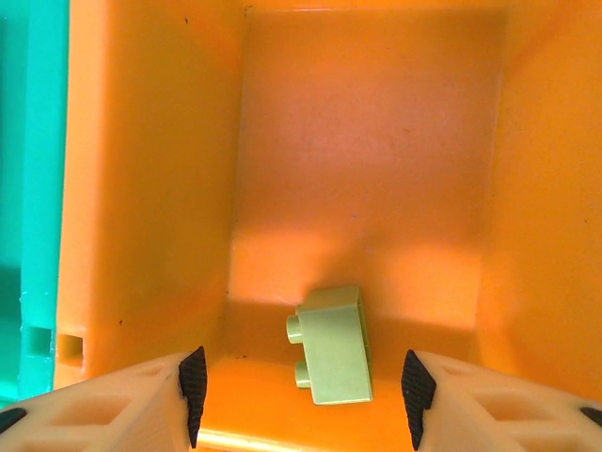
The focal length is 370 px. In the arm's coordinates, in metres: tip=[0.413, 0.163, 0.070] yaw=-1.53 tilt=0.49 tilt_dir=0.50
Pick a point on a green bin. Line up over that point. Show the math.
Green bin: at (28, 188)
Going straight down, the gripper lands at: (321, 339)
Error right in the picture ≈ -0.059 m
Error up in the picture ≈ 0.045 m
Picture right, in the arm's axes = (cos(yaw), sin(yaw)) = (cos(-1.53), sin(-1.53)) = (0.041, -0.999)
Picture up, in the arm's axes = (-sin(yaw), cos(yaw)) = (0.999, 0.041)
Move = error right × picture right + error up × picture up = -0.059 × (0.041, -0.999) + 0.045 × (0.999, 0.041) = (0.043, 0.061) m
Target = tip + move = (0.413, 0.163) + (0.043, 0.061) = (0.456, 0.224) m
Length of the move = √(0.043² + 0.061²) = 0.075 m
Lined up before the move (within 0.02 m)? 0.075 ≥ 0.02, so no
